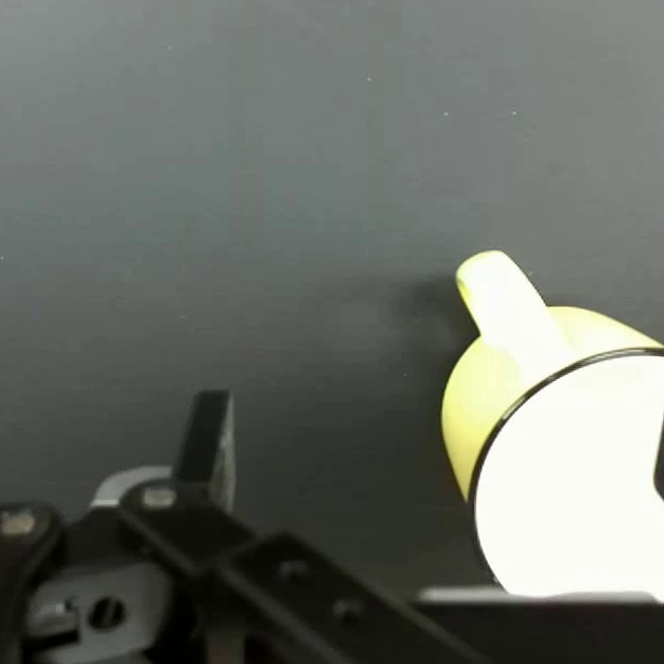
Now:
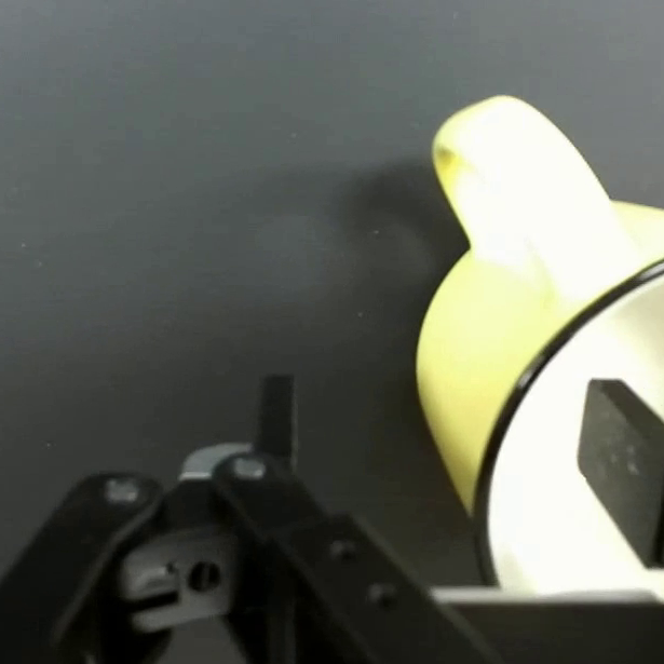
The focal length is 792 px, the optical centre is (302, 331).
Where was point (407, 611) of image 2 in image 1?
on the gripper
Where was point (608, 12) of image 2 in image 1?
[581, 185]
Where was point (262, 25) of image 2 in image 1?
[351, 184]
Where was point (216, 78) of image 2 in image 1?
[318, 216]
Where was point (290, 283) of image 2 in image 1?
[358, 351]
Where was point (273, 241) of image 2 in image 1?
[348, 322]
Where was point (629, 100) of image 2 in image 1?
[595, 242]
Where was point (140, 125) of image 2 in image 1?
[267, 243]
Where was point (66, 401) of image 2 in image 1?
hidden
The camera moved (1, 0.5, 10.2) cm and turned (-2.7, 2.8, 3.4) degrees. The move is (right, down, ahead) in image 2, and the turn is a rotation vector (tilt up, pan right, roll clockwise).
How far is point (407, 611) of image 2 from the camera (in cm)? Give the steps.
In image 1: it moves with the camera, so can't triangulate
Estimated depth ~ 8.5 cm
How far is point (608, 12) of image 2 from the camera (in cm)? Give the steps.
In image 1: (581, 185)
Lens distortion: small
Corrected for the turn = (581, 185) rotated by (2.7, -2.8, -3.4) degrees = (531, 134)
Parallax in y = 134 - 12 = 122 px
Pixels from centre = 134 - 331 = -197 px
Depth = (focal length * move down - pixels from centre * move ahead) / parallax = (792 * 0.5 - (-197) * 10.2) / 122 = (396 - (-2009.4)) / 122 = 2405.4 / 122 = 19.7 cm
